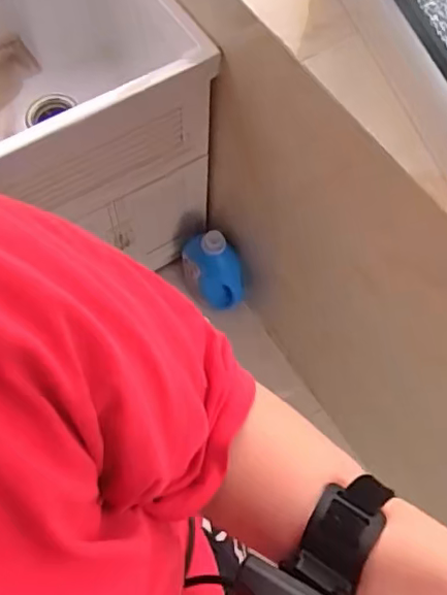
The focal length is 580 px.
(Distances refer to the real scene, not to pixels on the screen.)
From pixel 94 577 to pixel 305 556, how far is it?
0.474 feet

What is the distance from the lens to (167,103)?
976 millimetres

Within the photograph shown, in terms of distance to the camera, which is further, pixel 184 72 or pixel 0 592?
pixel 184 72

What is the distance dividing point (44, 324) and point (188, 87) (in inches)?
33.38

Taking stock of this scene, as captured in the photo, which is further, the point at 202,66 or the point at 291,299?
the point at 291,299

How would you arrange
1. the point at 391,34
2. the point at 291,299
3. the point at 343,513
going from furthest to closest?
the point at 291,299, the point at 391,34, the point at 343,513

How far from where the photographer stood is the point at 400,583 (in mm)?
337

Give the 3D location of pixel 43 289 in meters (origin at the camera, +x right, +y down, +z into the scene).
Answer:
(-0.069, -0.004, 0.223)

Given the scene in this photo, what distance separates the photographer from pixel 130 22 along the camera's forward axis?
1.111 m

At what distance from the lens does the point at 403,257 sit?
2.918ft

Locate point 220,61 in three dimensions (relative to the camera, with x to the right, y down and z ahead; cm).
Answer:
(-0.5, -41.5, 98.0)

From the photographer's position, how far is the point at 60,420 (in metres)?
0.228

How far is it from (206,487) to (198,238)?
1016 mm

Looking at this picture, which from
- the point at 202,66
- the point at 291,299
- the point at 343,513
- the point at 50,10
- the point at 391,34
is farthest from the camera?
the point at 291,299

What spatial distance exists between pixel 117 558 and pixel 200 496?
0.355 ft

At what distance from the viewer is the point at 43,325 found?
0.713 feet

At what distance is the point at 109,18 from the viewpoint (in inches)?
43.27

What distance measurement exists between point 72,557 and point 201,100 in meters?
0.927

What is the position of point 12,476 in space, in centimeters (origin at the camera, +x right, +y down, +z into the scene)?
(-7.5, 6.3, 21.6)

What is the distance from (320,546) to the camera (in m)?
0.348

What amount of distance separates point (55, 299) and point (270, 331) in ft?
3.756

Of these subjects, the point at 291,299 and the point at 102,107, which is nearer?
the point at 102,107

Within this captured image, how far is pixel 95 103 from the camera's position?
87.7cm
